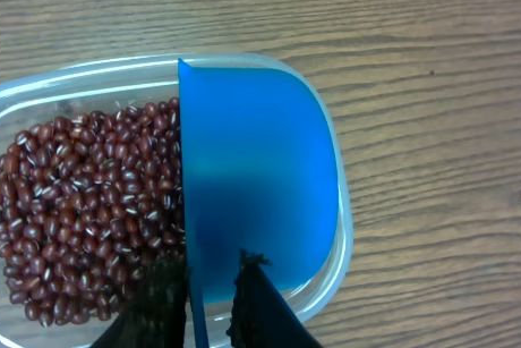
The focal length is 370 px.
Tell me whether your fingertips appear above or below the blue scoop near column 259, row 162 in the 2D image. below
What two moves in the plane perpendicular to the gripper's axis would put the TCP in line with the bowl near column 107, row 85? left by 4.4cm, then up by 3.0cm
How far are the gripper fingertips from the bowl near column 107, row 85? 9.1cm
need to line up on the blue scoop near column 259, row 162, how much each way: right by 1.3cm, then up by 2.2cm
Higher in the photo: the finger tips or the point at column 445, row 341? the finger tips
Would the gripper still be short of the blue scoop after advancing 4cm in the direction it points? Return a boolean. false
